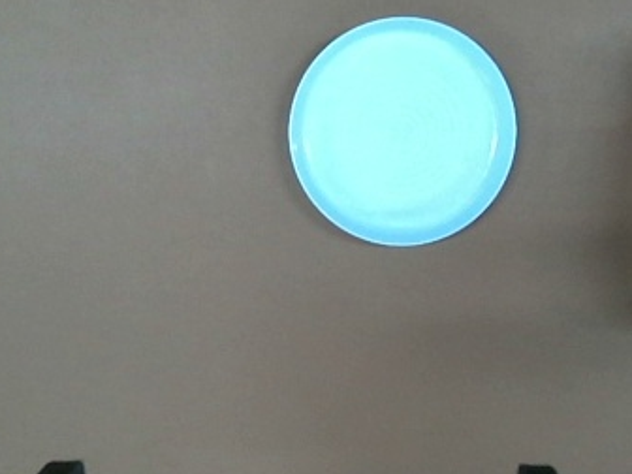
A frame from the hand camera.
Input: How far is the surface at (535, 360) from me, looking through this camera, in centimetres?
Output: 63.2 cm.
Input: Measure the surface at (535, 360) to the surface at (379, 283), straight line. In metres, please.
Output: 0.154 m.
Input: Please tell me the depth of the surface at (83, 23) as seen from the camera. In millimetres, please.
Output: 609 mm.
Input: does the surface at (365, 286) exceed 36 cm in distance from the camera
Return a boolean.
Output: True
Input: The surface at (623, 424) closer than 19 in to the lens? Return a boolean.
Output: False
